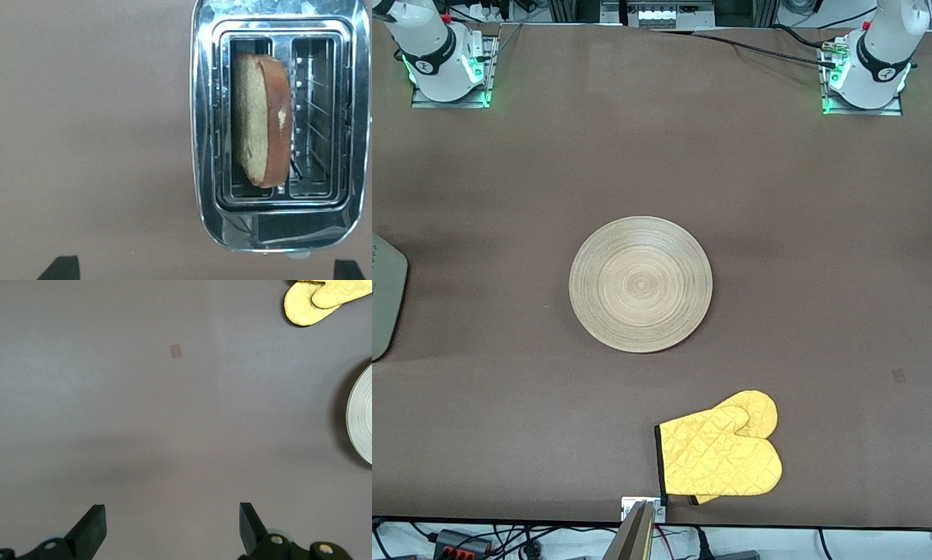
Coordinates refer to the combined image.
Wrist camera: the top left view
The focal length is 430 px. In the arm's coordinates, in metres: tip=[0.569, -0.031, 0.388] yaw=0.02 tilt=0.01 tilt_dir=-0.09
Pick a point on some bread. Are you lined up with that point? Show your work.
Bread: at (260, 120)
Spot straight below the gripper: (221, 152)
Offset right in the image: about 0.031 m
Offset up in the image: about 0.032 m
Image right, in the arm's axes = (cos(yaw), sin(yaw)) = (cos(0.02), sin(0.02)) = (1.000, 0.020)
Image up, in the arm's axes = (-sin(yaw), cos(yaw)) = (-0.020, 1.000)
Move = offset right * image right + offset up * image up = 0.031 * (1.000, 0.020) + 0.032 * (-0.020, 1.000) = (0.030, 0.033) m
Goal = tip + move = (0.569, -0.031) + (0.030, 0.033) = (0.599, 0.002) m
Distance to move = sqrt(0.030^2 + 0.033^2) = 0.045 m
Lined up (within 0.02 m)? 0.045 >= 0.02, so no
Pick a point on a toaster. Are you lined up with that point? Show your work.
Toaster: at (353, 112)
Spot straight below the gripper: (221, 152)
Offset right in the image: about 0.114 m
Offset up in the image: about 0.035 m
Image right, in the arm's axes = (cos(yaw), sin(yaw)) = (cos(0.02), sin(0.02)) = (1.000, 0.020)
Image up, in the arm's axes = (-sin(yaw), cos(yaw)) = (-0.020, 1.000)
Move = offset right * image right + offset up * image up = 0.114 * (1.000, 0.020) + 0.035 * (-0.020, 1.000) = (0.113, 0.037) m
Goal = tip + move = (0.569, -0.031) + (0.113, 0.037) = (0.682, 0.006) m
Distance to move = sqrt(0.113^2 + 0.037^2) = 0.119 m
Lined up (within 0.02 m)? 0.119 >= 0.02, so no
